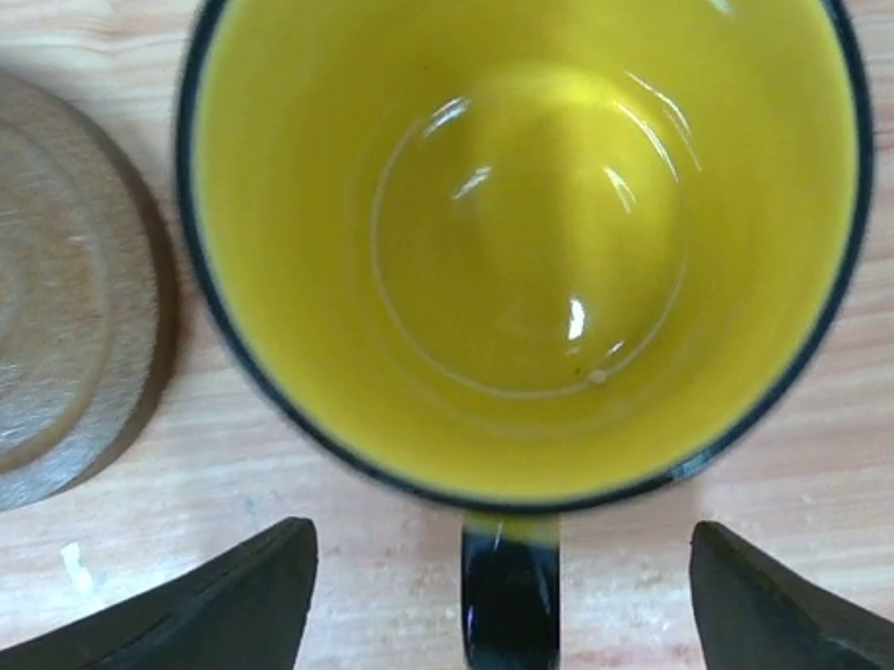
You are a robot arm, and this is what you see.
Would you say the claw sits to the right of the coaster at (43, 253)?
Yes
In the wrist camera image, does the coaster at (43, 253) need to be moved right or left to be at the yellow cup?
right
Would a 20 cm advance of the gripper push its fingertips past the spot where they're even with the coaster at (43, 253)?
Yes
